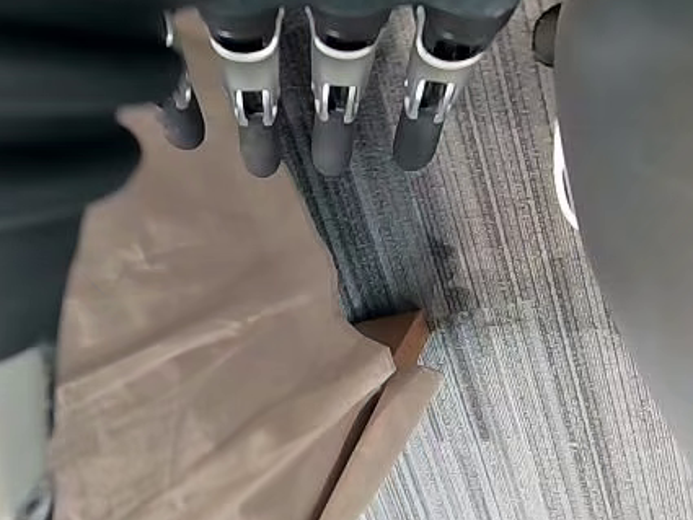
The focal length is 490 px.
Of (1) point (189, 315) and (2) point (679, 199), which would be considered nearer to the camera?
(2) point (679, 199)

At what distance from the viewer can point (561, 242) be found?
1.929 feet

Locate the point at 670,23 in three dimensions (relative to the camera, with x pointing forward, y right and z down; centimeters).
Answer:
(8.8, 5.3, -3.9)

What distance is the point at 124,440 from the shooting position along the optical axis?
0.832ft

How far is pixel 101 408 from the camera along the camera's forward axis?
0.810ft

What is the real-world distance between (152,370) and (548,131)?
476 mm

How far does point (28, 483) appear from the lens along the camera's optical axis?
0.066 meters

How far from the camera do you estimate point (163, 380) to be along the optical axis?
275 mm

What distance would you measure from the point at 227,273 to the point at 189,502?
14.5cm

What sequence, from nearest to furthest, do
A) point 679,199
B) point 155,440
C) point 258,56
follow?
point 679,199 < point 258,56 < point 155,440

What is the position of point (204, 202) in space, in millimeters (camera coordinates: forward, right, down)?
(329, -96, -39)

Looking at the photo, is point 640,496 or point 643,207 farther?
point 640,496

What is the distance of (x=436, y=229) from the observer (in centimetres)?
62.5

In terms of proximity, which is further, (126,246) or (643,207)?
(126,246)

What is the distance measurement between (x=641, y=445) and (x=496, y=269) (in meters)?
0.289

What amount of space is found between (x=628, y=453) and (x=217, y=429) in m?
0.580

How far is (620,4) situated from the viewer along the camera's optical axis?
0.098m

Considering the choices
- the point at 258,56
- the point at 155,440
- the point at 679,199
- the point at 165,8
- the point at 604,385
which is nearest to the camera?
the point at 165,8

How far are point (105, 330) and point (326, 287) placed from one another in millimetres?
194

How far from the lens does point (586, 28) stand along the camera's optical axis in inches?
4.20

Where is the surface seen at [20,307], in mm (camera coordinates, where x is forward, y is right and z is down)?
(56, -40, 6)

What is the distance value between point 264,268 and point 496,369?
0.421m

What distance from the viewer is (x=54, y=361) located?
0.066 m
